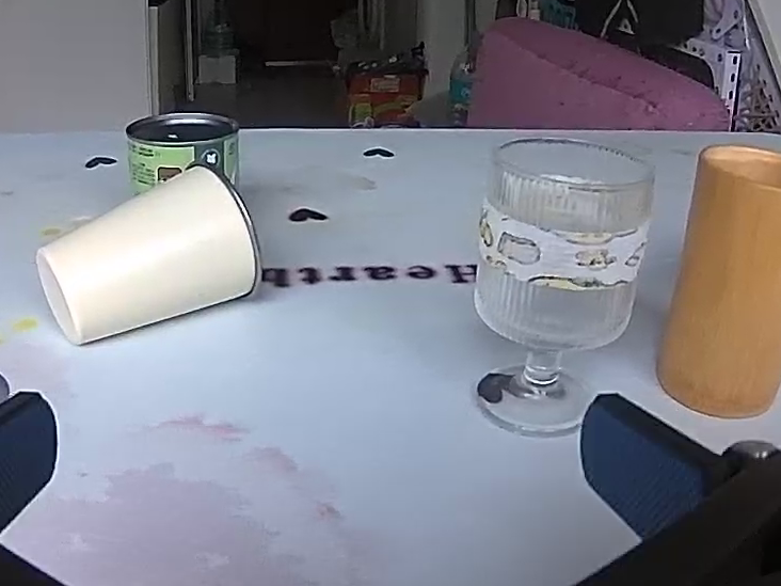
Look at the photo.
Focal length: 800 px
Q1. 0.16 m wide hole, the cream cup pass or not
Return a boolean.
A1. true

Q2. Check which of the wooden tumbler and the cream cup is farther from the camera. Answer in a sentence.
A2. Ranking the wooden tumbler and the cream cup by depth, the farther comes out as the cream cup.

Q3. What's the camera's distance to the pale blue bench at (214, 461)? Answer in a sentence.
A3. The camera sees the pale blue bench at a depth of 0.327 m.

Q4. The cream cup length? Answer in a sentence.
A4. Based on the photo, the length of the cream cup is estimated at 0.117 m.

